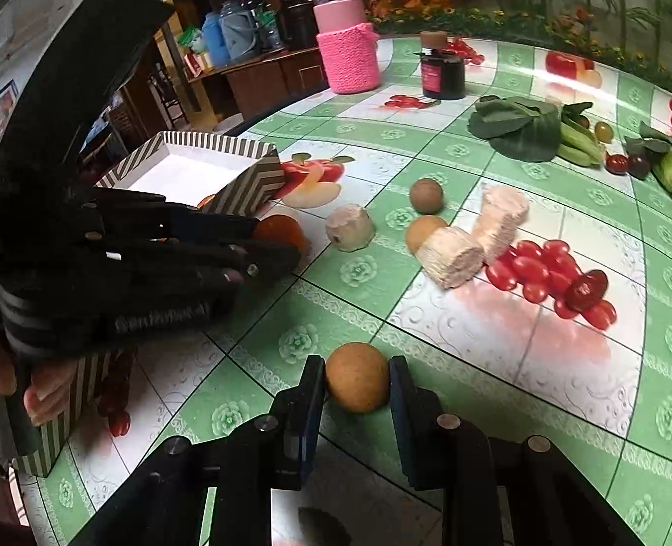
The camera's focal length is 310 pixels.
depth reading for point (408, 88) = 368 millimetres
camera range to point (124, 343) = 71 millimetres
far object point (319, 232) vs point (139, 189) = Point (139, 189)
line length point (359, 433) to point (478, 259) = 97 millimetres
